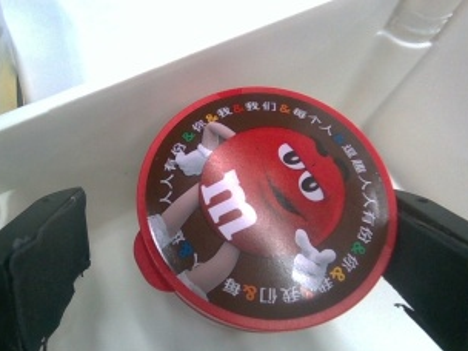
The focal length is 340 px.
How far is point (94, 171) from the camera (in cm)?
11.6
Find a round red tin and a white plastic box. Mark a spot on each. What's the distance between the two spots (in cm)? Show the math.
Round red tin: pixel (267, 208), depth ≈ 7.9 cm
White plastic box: pixel (65, 108), depth ≈ 8.8 cm
Gap in the image plane ≈ 5.7 cm
Depth gap = 8.8 − 7.9 = 0.9 cm
Total distance = √(gap in the image plane² + depth gap²) = √(5.7² + 0.9²) = 5.8 cm
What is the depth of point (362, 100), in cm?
16.1
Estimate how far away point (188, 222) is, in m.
0.079
